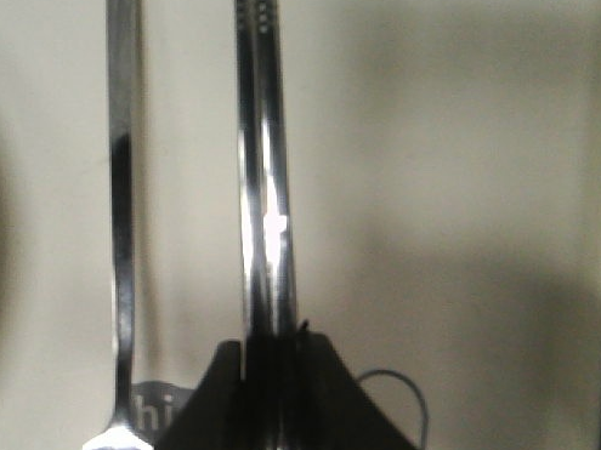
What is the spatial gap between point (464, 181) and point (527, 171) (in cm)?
1.7

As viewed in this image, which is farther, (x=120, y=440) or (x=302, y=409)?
(x=120, y=440)

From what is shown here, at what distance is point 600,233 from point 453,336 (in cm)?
4.8

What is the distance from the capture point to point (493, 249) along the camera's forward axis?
0.558 feet

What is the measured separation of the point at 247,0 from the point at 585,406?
0.14 metres

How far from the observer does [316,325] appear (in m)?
0.17

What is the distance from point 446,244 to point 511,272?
1.9cm

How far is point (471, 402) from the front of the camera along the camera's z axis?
17.0cm

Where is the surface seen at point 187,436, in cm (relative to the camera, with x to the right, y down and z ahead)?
(-1.5, 2.8, 7.9)

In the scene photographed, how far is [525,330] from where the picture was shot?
0.555 feet

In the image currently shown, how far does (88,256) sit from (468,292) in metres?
0.11

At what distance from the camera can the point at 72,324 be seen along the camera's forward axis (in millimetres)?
176

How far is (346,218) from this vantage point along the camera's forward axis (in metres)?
0.17

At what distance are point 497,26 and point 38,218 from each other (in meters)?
0.14

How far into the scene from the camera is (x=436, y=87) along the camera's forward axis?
6.74 inches

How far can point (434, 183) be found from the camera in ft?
0.56

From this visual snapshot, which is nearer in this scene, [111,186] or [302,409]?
[302,409]

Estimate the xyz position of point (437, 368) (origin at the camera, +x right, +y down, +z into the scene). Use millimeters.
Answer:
(38, 40, 171)

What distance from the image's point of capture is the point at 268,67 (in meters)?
0.11

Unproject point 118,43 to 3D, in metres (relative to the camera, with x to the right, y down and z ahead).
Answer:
(-0.054, -0.054, 0.174)

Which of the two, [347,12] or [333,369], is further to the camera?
[347,12]
